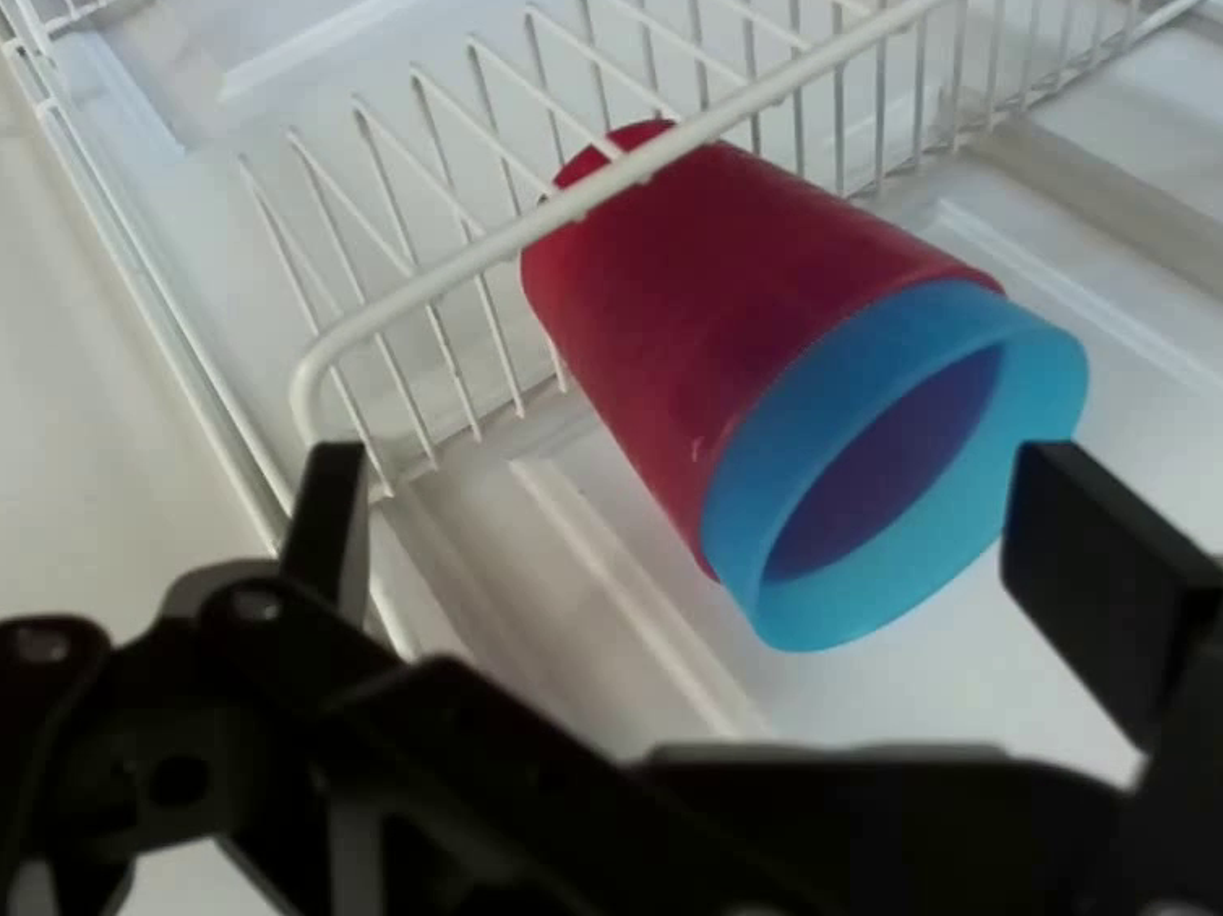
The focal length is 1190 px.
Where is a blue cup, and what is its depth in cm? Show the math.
Pixel: (818, 414)
Endpoints: (739, 604), (1029, 314)
Size in pixels = √((1029 - 739)² + (604 - 314)²) = 410 px
Real size ≈ 6.8 cm
Distance = focal length · real size / size in pixels = 1190 · 6.8 / 410 = 19.7 cm
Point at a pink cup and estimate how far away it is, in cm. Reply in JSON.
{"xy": [720, 302], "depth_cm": 21.0}
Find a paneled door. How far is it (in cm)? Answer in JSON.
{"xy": [23, 398], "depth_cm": 36.8}
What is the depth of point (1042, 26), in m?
0.357
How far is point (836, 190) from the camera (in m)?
0.335
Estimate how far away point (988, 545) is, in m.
0.259
